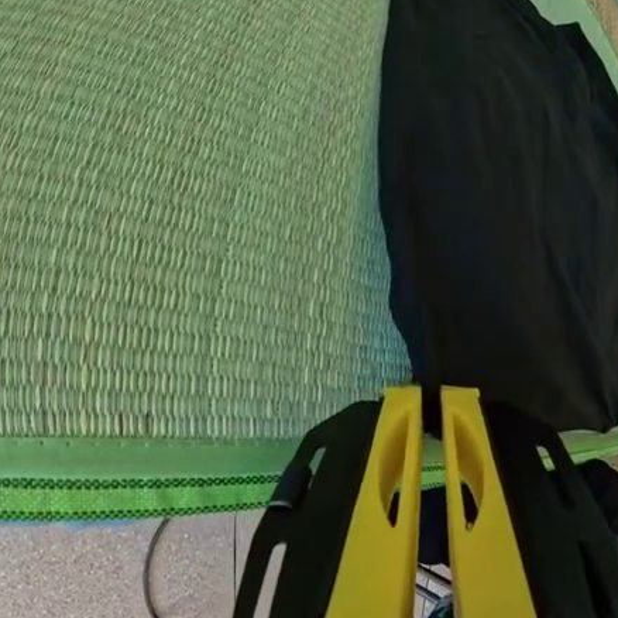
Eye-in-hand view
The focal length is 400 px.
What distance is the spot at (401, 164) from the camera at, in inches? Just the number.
8.9
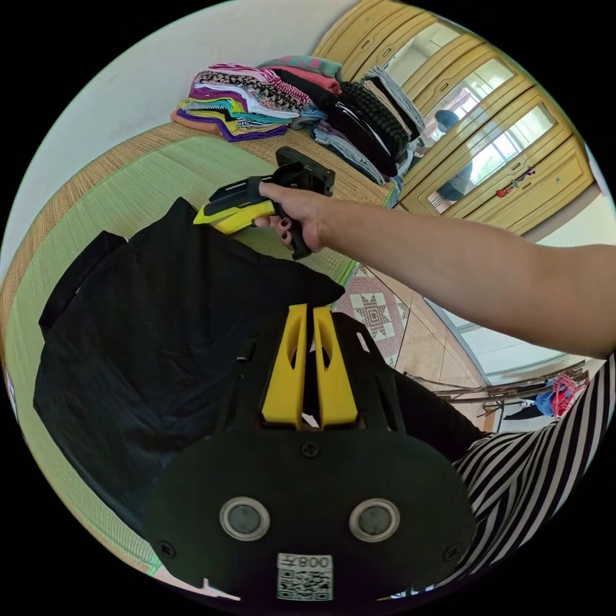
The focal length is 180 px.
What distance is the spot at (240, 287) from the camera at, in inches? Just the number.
9.8
